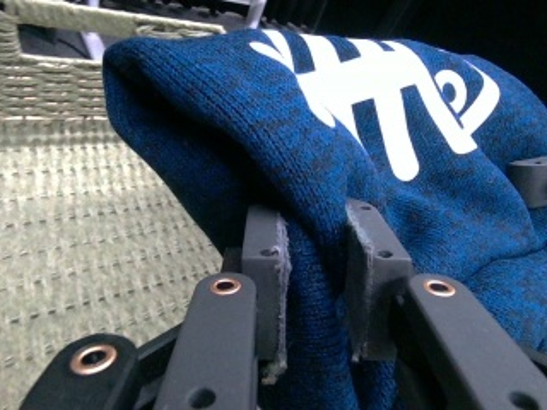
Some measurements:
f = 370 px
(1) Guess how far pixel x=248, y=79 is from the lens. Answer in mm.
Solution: It's 91 mm away.
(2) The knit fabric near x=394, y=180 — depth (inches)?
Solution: The camera is 5.6 in from the knit fabric near x=394, y=180.
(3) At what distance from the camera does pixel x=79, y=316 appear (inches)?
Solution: Looks like 10.0 in.
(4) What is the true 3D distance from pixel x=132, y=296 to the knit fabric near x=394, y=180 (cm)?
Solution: roughly 21.7 cm
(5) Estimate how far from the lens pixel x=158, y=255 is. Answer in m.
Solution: That's 0.306 m.
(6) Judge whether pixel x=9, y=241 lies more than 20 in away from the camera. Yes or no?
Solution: no
